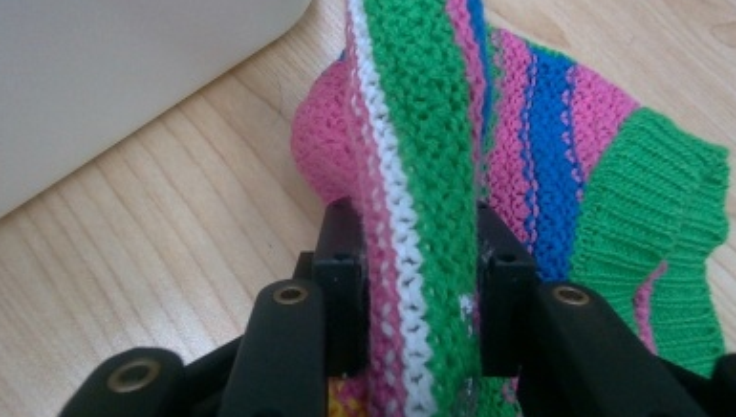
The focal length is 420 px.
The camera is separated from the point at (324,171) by 3.7in.
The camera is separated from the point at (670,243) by 3.7in.
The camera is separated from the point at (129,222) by 4.5in.
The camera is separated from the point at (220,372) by 2.6in.
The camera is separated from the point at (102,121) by 4.3in.
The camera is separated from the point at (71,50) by 3.4in.
